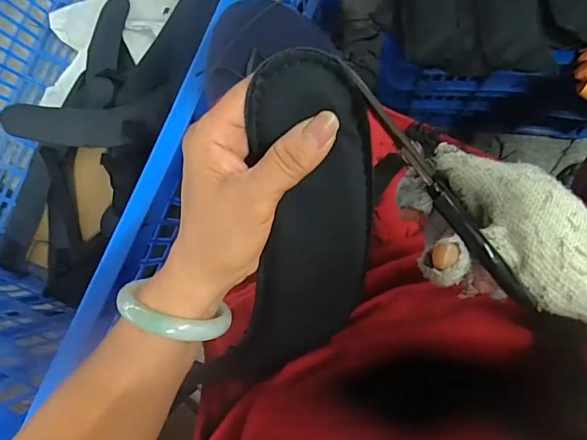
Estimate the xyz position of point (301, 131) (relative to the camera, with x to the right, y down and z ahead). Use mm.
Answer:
(4, -44, 210)

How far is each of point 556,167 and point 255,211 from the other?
2.407 feet

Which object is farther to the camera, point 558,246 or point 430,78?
point 430,78

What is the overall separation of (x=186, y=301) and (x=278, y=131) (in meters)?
0.108

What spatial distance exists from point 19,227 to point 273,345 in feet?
2.613

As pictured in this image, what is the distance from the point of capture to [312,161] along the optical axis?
0.212 meters

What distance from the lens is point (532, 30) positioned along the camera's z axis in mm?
454

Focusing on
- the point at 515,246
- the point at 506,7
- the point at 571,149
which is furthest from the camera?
the point at 571,149

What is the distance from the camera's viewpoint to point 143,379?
25.0cm

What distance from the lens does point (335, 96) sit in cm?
21.0

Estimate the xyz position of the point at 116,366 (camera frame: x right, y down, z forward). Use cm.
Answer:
(-10.4, 8.6, 25.0)

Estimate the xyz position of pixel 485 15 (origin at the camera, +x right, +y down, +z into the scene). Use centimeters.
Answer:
(21.0, -22.4, 46.6)

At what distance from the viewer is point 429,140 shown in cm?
49.3

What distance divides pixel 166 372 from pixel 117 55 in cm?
79.1

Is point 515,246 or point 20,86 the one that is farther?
point 20,86

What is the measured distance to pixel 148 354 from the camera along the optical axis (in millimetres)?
245

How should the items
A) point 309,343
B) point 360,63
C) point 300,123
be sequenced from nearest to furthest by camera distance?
1. point 300,123
2. point 309,343
3. point 360,63

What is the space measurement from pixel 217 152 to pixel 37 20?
93.3 centimetres

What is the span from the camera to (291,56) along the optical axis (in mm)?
203

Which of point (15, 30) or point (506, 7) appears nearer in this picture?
point (506, 7)

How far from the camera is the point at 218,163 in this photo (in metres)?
0.218

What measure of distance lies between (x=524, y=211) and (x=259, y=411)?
0.231 metres

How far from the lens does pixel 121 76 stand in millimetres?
859
